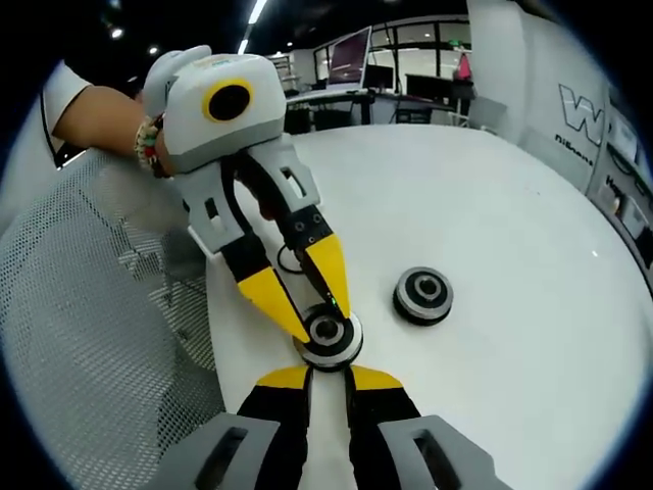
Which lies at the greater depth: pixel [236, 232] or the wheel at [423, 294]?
Looks like the wheel at [423, 294].
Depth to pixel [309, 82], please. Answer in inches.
Roughly 149.8 inches.
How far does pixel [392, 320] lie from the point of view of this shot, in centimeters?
That's 14.4 centimeters.
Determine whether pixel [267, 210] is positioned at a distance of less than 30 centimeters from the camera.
Yes
